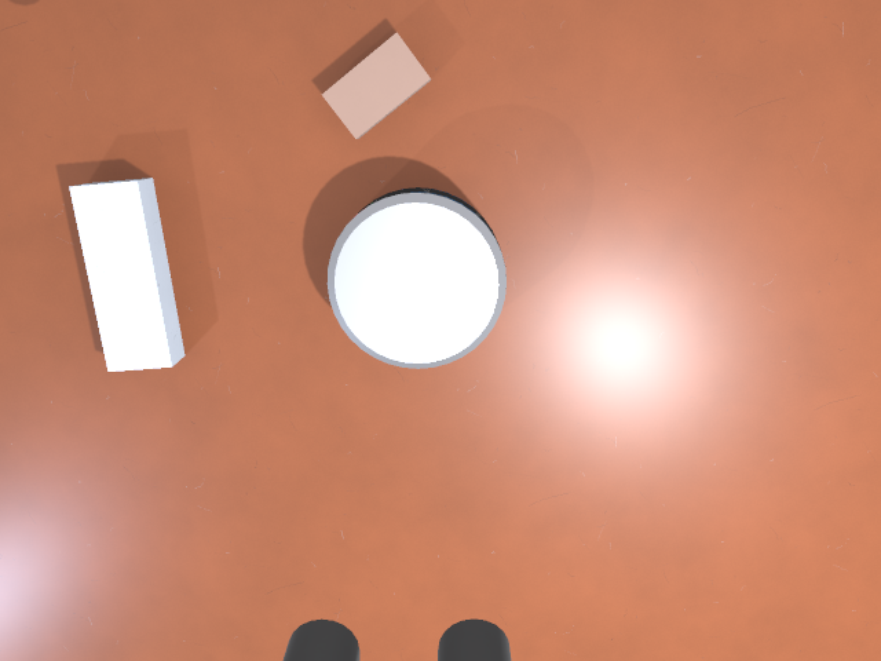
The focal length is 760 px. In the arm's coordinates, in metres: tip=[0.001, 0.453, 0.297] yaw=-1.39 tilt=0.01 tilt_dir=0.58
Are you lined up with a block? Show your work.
Block: pixel (376, 86)
Spot straight below the gripper: (430, 334)
Gap right in the picture: about -0.024 m
Gap up in the picture: about 0.113 m
Picture right, in the arm's axes = (cos(yaw), sin(yaw)) = (cos(-1.39), sin(-1.39)) = (0.180, -0.984)
Picture up, in the arm's axes = (-sin(yaw), cos(yaw)) = (0.984, 0.180)
Move = gap right * picture right + gap up * picture up = -0.024 * (0.180, -0.984) + 0.113 * (0.984, 0.180) = (0.107, 0.044) m
Goal = tip + move = (0.001, 0.453) + (0.107, 0.044) = (0.108, 0.497) m
Length of the move = sqrt(0.107^2 + 0.044^2) = 0.116 m
Lined up (within 0.02 m)? 0.116 >= 0.02, so no
